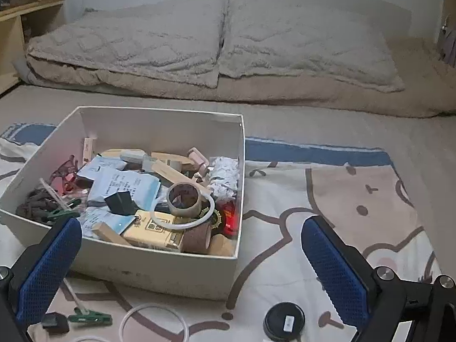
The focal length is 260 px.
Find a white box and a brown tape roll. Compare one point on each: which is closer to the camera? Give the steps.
White box: pixel (170, 131), depth ≈ 45.4 cm
Brown tape roll: pixel (196, 240), depth ≈ 28.2 cm
Compare the depths: 28.2 < 45.4
Answer: brown tape roll
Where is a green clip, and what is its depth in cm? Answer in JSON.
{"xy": [93, 318], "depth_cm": 23.4}
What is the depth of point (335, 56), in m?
0.727
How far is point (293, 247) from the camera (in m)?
0.331
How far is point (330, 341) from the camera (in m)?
0.205
